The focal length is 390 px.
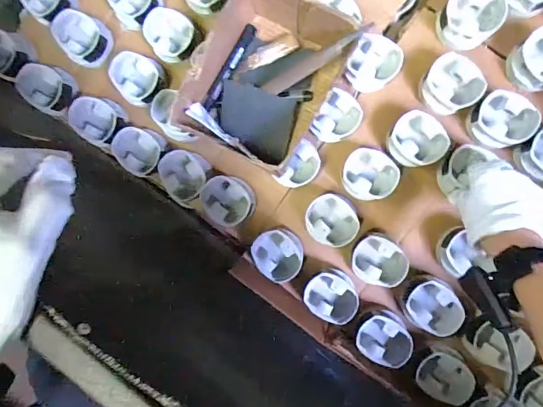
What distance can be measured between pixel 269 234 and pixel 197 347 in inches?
7.80

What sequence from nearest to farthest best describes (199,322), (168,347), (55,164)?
(55,164), (168,347), (199,322)

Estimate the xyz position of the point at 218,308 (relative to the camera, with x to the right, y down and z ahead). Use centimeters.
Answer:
(-7.3, 14.3, 53.4)

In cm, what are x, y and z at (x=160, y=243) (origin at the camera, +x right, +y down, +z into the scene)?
(-14.9, 5.4, 52.2)

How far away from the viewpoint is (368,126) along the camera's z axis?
23.61 inches

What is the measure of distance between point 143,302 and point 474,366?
0.46m

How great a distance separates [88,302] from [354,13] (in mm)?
502

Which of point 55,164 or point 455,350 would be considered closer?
point 55,164

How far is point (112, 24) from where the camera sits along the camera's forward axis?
0.63m

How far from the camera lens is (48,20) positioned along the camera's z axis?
61.2 cm

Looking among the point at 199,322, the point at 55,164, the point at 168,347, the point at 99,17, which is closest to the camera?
the point at 55,164

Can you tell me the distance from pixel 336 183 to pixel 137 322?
0.35 m

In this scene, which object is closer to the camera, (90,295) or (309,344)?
(90,295)

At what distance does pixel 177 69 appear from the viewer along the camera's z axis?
633 mm

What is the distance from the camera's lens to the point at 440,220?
1.934ft

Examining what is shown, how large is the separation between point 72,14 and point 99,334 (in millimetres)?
498

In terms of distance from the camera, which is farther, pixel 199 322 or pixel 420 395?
pixel 420 395

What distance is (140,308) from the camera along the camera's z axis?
1.449ft

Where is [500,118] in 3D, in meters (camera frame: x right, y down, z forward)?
(0.321, -0.120, 0.567)

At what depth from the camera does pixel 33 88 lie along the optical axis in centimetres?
60.4

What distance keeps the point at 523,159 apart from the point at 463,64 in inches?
6.14

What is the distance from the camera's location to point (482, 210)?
1.523 ft

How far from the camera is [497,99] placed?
56.7 cm
